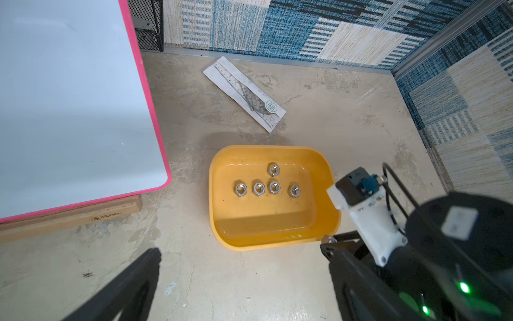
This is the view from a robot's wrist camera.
How far to the left or right of where the gripper is pointing is the nut at (273,185)?
A. right by 5cm B. left by 5cm
A. right by 5cm

How far to the left or right of where the gripper is pointing is the wooden strip?
A. right by 20cm B. left by 20cm
B. left by 20cm

how far do I still have to push forward to be even with the wooden strip
A. 7cm B. 13cm
B. 13cm

Would the hand remain short of the nut at (273,185) following a 11cm forward move along its axis?
A. No B. Yes
B. Yes

